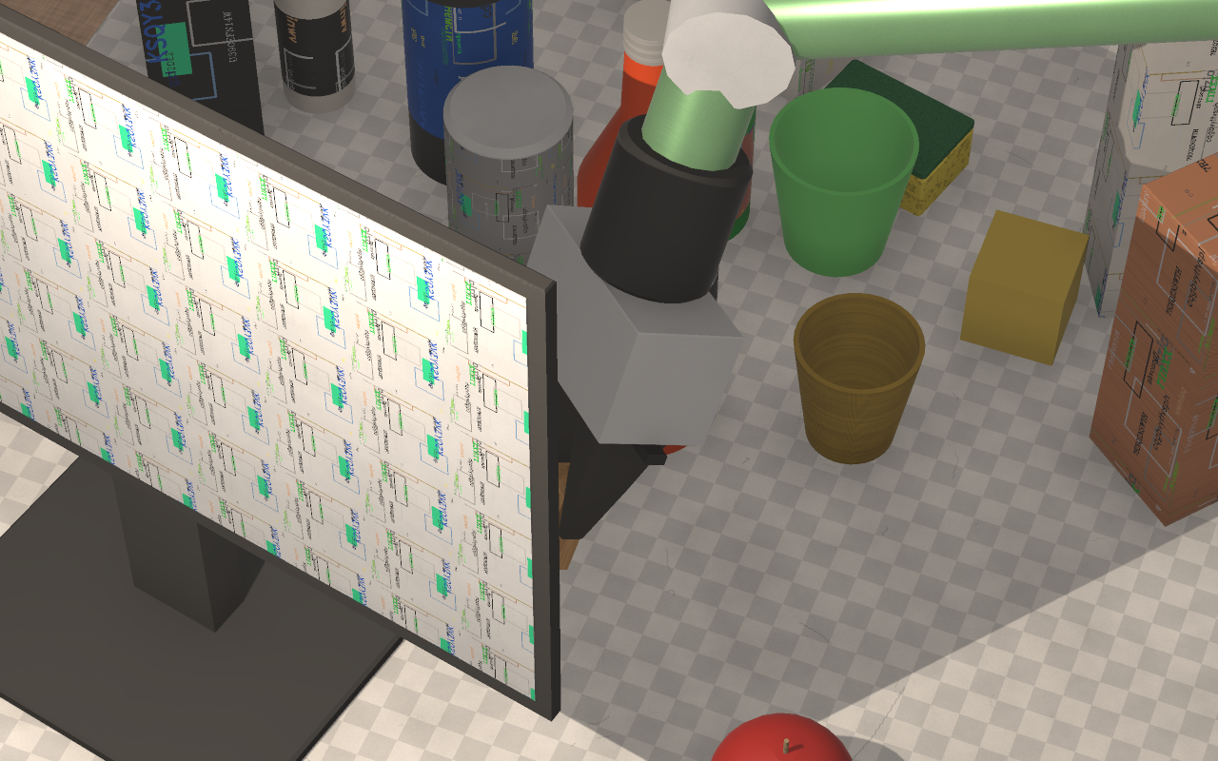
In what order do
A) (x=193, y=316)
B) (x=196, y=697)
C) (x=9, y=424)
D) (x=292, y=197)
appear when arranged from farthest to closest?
(x=9, y=424) → (x=196, y=697) → (x=193, y=316) → (x=292, y=197)

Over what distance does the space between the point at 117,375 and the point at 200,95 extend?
356mm

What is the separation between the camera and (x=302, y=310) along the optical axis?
1284 millimetres

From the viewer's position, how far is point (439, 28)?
1698 mm

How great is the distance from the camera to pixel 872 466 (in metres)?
1.67

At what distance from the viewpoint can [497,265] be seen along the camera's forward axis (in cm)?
117.8

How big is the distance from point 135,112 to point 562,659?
45.5cm

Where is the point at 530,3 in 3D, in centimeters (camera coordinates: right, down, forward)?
(-4.5, -21.8, 172.0)

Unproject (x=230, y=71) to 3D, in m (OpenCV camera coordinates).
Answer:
(-0.219, -0.179, 1.728)

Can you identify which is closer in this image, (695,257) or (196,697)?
(695,257)

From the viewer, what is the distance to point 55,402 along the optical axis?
148.1cm

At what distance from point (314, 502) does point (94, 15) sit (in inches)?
75.11

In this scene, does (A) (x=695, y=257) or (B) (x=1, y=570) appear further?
(B) (x=1, y=570)

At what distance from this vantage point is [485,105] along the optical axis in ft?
5.54

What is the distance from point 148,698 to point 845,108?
21.01 inches

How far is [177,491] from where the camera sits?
1469mm

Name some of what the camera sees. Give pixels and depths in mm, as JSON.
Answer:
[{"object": "can", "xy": [507, 156], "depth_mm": 1669}, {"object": "cube", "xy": [1024, 287], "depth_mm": 1678}]

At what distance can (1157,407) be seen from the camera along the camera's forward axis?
1595mm
